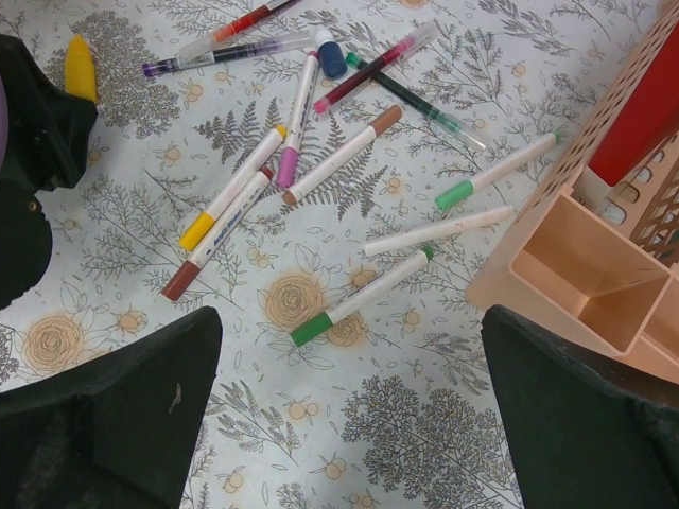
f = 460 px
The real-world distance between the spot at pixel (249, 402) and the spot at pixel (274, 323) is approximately 5.7 cm.
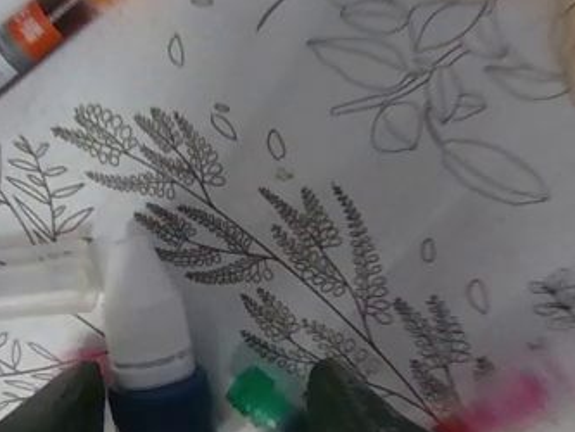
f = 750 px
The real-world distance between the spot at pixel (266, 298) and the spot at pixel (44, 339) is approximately 5.0 cm.
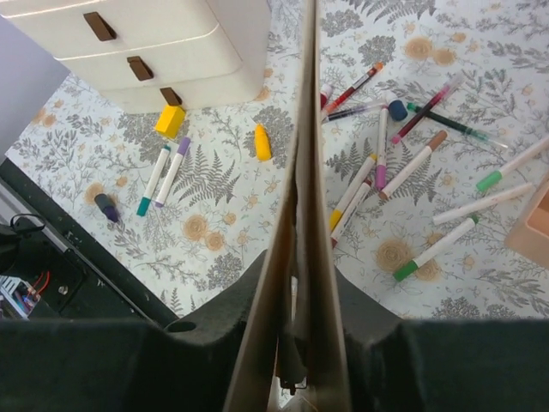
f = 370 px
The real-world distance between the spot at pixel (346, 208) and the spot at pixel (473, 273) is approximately 17.3 cm.
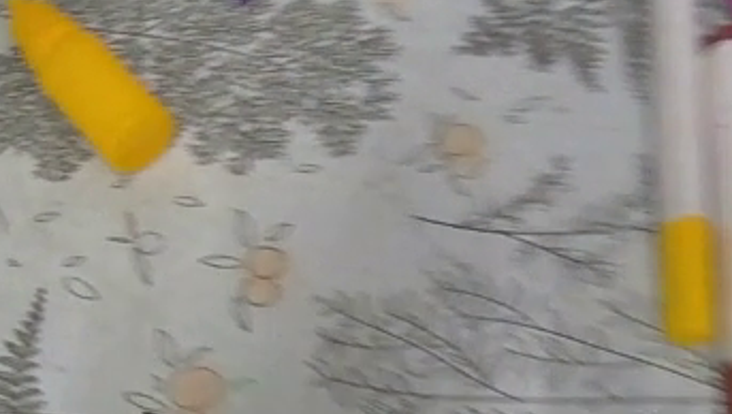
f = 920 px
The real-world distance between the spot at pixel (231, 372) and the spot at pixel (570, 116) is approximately 11.3 cm.
